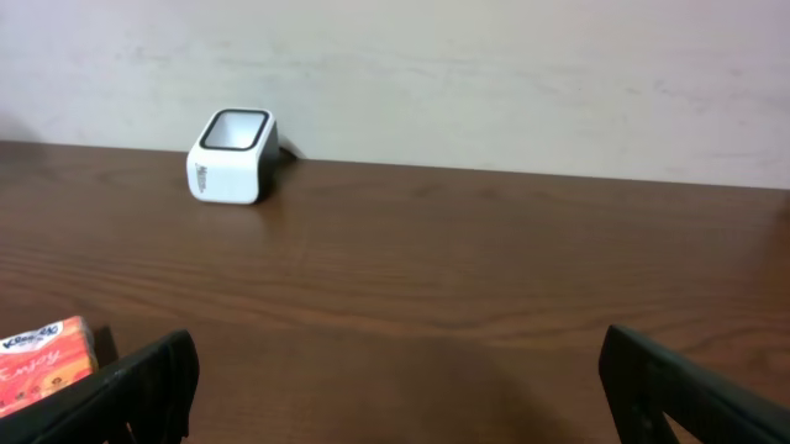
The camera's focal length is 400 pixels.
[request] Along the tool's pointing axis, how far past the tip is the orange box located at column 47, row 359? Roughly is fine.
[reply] around 120 millimeters
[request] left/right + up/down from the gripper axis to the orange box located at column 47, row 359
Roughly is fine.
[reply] 220 millimeters to the left and 115 millimeters down
